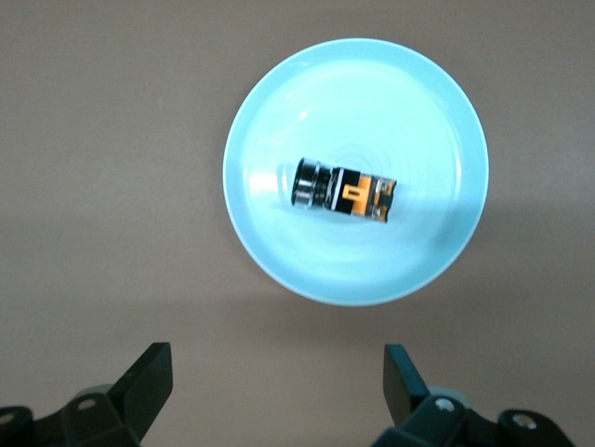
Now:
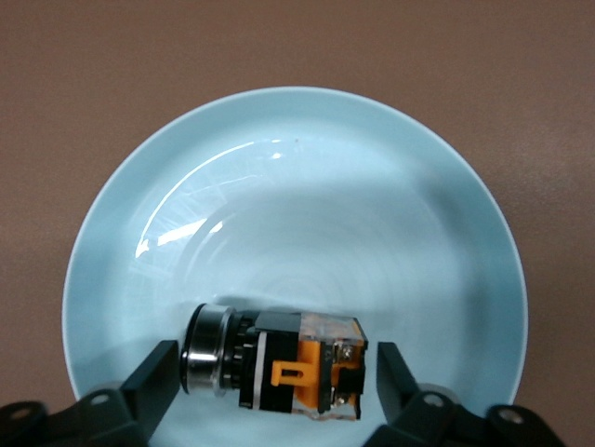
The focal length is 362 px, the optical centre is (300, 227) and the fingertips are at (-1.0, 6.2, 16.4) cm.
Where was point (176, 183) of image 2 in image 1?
[285, 96]
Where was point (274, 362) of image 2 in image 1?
[345, 185]
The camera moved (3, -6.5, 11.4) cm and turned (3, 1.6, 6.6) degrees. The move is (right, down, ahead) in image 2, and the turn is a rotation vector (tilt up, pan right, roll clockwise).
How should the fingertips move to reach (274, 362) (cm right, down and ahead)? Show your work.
Match in image 1: (345, 185)
Lens distortion: small
Without the rotation = (345, 185) rotated by (-3, -1.6, -6.6) degrees = (331, 200)
Disparity in y = 200 − 362 = -162 px
Pixels from centre = 200 − 227 = -27 px
Depth = (focal length × move down − pixels from centre × move ahead) / disparity = (362 × (-6.5) − (-27) × 11.4) / (-162) = (-2353 − (-307.8)) / (-162) = -2045.2 / (-162) = 12.6 cm
Right of the camera = (x − centre x) × depth / focal length = (274 − 300) × 12.6 / 362 = -0.9 cm
Down from the camera = (y − centre y) × depth / focal length = (362 − 227) × 12.6 / 362 = 4.7 cm
Offset = (right, down, depth) − fingertips = (-0.9, 4.7, 12.6) − (-1.0, 6.2, 16.4) = (0.1, -1.5, -3.8) cm
Between the fingers? no
